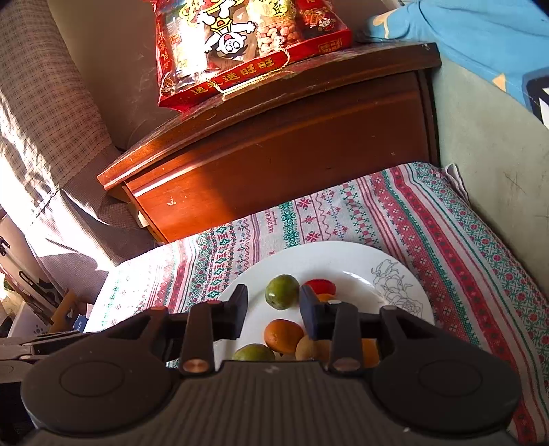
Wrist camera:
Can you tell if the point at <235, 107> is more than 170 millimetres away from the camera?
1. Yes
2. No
1
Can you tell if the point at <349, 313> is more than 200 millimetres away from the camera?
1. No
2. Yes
1
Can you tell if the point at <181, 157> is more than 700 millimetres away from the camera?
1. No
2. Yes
1
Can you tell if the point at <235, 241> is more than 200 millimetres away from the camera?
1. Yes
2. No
1
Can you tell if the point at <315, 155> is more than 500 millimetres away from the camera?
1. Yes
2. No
2
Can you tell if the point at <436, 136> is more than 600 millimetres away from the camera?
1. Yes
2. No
2
